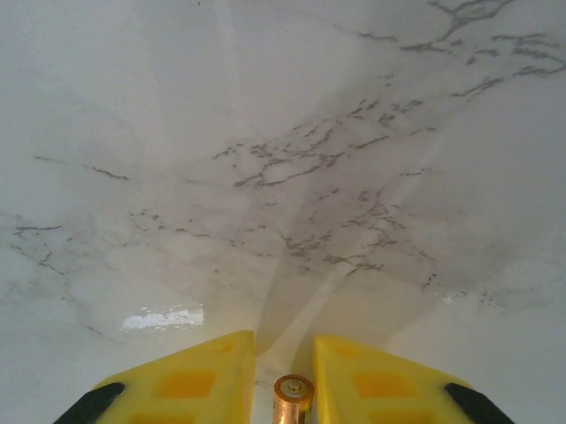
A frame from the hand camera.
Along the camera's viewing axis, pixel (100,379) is 101 mm out.
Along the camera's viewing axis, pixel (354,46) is 75 mm out.
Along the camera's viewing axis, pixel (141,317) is 95 mm out.
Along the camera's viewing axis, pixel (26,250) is 94 mm out.
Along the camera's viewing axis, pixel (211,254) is 89 mm out.
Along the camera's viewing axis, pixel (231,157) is 83 mm out.
